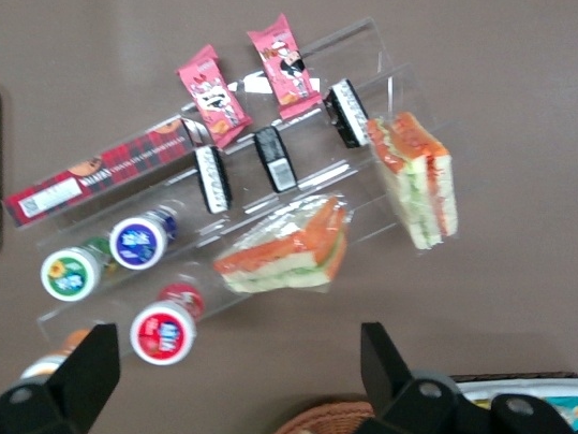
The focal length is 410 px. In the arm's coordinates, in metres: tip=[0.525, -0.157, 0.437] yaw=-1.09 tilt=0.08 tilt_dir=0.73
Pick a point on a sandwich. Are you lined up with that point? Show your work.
Sandwich: at (416, 171)
Where the gripper would land: (266, 224)
Gap right in the image ≈ 0.129 m
Gap up in the image ≈ 0.052 m
Image right, in the arm's axes = (cos(yaw), sin(yaw)) = (cos(-1.09), sin(-1.09)) = (0.462, -0.887)
Image up, in the arm's axes = (-sin(yaw), cos(yaw)) = (0.887, 0.462)
Move = gap right × image right + gap up × image up = 0.129 × (0.462, -0.887) + 0.052 × (0.887, 0.462) = (0.106, -0.090) m
New position = tip + move = (0.525, -0.157) + (0.106, -0.090) = (0.631, -0.247) m
Length of the move = √(0.106² + (-0.090)²) = 0.139 m
Lined up (within 0.02 m)? 0.139 ≥ 0.02, so no
